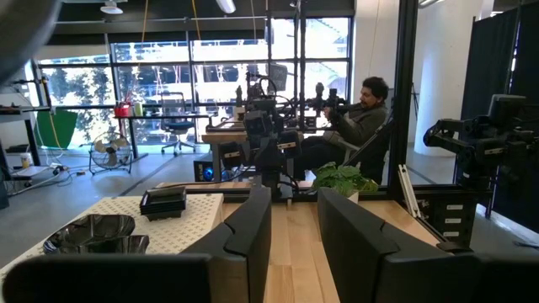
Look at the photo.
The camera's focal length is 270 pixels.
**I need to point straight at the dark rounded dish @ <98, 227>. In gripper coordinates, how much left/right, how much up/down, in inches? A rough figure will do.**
Shift 9 in to the left and 6 in down.

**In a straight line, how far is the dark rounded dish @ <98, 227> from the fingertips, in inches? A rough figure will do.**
Estimated at 13 in.

